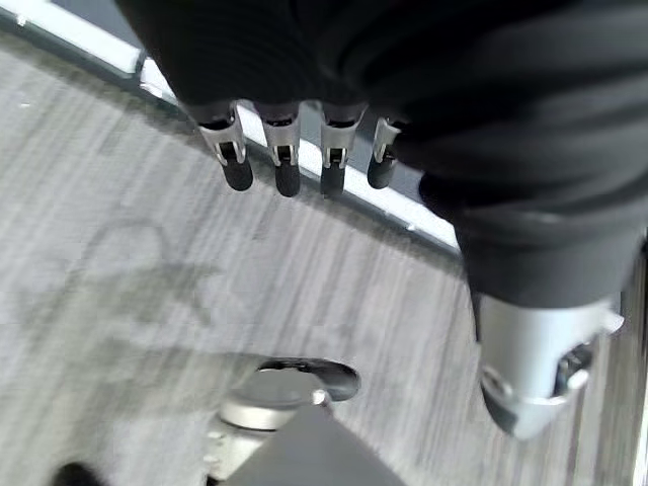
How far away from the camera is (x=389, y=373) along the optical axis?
62.0 cm

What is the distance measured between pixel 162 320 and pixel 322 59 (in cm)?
52.1

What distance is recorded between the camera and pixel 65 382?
44.5 centimetres

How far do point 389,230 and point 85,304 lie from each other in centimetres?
53.4

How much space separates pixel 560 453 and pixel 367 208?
76.8 centimetres

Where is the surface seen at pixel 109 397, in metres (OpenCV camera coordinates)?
(-0.320, 0.197, 0.460)

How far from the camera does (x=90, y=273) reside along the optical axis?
46.7 cm

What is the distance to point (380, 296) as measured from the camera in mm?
633

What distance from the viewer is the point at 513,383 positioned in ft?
0.262

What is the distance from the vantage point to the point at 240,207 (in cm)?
55.3

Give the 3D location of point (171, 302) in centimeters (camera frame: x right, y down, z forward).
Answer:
(-25.1, 6.5, 50.0)

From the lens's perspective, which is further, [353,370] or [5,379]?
[353,370]

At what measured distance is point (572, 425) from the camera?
80.2cm

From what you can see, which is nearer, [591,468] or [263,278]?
[263,278]

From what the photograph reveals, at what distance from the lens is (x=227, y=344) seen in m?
0.521

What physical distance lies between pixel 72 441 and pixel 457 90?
612 millimetres

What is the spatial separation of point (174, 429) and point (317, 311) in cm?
28.6

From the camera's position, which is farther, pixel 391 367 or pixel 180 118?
pixel 391 367

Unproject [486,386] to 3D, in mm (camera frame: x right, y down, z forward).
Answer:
(46, 37, 93)

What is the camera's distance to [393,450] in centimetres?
60.4

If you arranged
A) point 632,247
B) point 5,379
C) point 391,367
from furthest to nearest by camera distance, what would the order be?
1. point 391,367
2. point 5,379
3. point 632,247

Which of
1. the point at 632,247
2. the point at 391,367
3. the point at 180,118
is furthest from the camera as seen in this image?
the point at 391,367

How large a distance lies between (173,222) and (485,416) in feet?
2.419
